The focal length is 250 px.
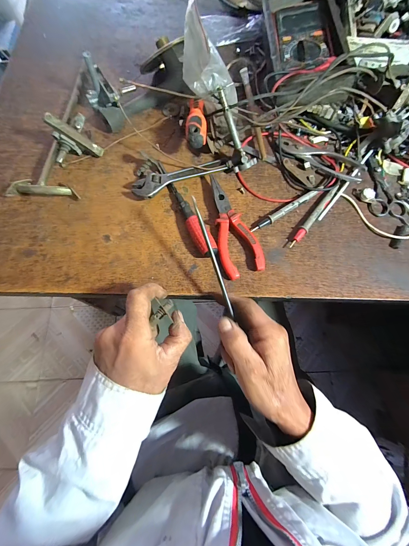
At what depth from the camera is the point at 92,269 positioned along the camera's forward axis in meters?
0.321

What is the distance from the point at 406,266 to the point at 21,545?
50.5 centimetres

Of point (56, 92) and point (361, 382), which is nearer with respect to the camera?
point (56, 92)

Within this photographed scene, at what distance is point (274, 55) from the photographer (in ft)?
1.219

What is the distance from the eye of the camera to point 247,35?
45.0cm

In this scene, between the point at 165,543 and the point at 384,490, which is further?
the point at 384,490

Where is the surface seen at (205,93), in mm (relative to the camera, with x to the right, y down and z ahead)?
(1, -237, 326)

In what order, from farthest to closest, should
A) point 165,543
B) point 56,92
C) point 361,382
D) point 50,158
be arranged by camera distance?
point 361,382 → point 56,92 → point 50,158 → point 165,543

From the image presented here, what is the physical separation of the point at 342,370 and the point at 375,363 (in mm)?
140

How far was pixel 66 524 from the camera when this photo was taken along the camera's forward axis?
0.755 ft

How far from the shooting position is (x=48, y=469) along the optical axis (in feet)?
0.762

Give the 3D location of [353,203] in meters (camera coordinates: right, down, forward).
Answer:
(0.213, -0.099, 0.352)

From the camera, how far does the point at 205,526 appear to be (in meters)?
0.215

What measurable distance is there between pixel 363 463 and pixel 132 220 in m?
0.418

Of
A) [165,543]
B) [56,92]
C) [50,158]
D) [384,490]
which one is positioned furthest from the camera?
[56,92]

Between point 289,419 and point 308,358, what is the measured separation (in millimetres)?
850

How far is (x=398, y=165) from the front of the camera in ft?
1.208

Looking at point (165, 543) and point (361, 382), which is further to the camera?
point (361, 382)

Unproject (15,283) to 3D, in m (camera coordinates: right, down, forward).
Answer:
(-0.237, 0.013, 0.313)

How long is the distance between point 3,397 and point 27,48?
120.5 cm

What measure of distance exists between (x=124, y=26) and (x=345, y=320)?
112.1 centimetres

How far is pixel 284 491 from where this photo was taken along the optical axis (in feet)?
0.975

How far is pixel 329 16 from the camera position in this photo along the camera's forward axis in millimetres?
379
